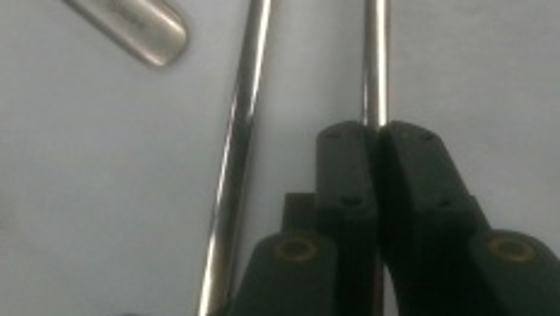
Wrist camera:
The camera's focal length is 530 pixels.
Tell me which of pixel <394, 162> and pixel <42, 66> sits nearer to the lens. Pixel <394, 162>
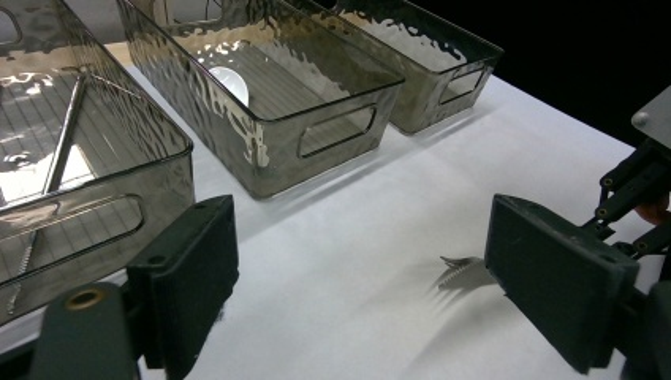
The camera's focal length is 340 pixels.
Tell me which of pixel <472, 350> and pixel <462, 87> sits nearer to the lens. Pixel <472, 350>
